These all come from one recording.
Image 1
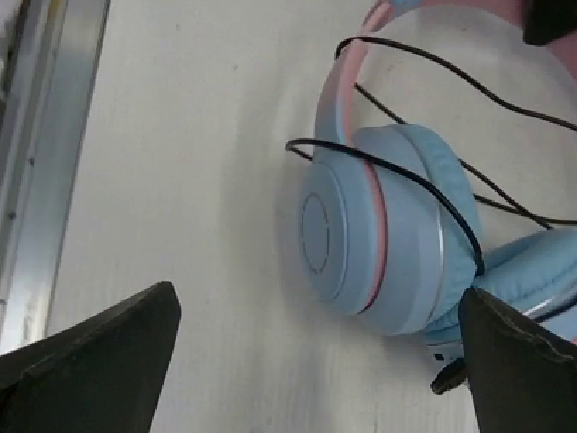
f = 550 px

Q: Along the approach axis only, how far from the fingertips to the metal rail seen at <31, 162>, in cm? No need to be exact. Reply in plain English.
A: Close to 11 cm.
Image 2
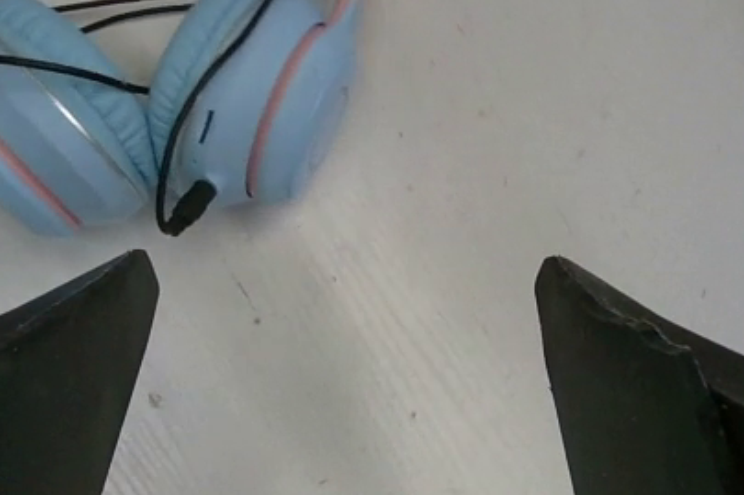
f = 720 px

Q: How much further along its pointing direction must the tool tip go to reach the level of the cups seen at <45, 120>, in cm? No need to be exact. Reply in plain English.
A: Looks like 8 cm.
